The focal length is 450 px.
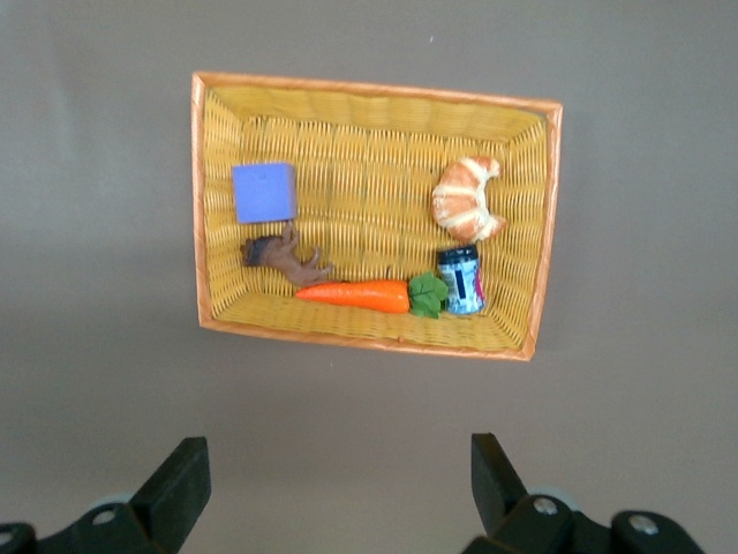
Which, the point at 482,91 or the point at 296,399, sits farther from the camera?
the point at 296,399

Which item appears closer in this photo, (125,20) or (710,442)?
(125,20)

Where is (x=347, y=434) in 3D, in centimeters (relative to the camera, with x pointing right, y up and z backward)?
(-3.3, -21.2, -60.6)

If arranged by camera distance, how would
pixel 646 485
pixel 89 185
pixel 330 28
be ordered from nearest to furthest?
pixel 330 28 < pixel 89 185 < pixel 646 485

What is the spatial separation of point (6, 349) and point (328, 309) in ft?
1.49

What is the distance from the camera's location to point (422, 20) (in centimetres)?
50.7

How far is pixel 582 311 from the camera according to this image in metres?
0.56

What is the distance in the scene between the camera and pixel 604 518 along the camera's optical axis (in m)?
0.61

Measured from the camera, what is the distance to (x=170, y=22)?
0.52m

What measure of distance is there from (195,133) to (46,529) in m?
0.63

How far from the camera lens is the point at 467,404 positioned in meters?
0.59

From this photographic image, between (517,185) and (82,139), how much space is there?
0.54 meters

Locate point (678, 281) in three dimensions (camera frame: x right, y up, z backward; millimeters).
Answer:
(380, -3, -547)

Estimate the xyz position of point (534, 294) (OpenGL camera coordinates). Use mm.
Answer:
(186, -18, -510)

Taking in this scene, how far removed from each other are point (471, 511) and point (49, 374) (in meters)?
0.62

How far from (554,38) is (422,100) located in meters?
0.18

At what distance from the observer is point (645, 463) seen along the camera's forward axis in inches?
23.38

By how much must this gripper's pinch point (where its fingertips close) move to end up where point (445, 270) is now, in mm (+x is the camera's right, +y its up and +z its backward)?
(97, 69, -357)

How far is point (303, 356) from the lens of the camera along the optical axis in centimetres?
58.9

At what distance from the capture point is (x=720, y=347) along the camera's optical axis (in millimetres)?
560

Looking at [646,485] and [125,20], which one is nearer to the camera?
[125,20]

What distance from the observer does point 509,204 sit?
1.748ft

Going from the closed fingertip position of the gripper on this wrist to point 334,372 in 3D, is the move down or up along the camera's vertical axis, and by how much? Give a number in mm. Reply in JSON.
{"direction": "down", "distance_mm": 64}

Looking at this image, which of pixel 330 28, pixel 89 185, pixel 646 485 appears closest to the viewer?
pixel 330 28

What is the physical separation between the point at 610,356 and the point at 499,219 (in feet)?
0.77

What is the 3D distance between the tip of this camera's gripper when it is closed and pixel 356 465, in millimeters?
491

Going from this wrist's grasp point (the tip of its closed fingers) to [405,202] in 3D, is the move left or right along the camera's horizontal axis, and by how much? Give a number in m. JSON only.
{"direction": "right", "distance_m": 0.052}
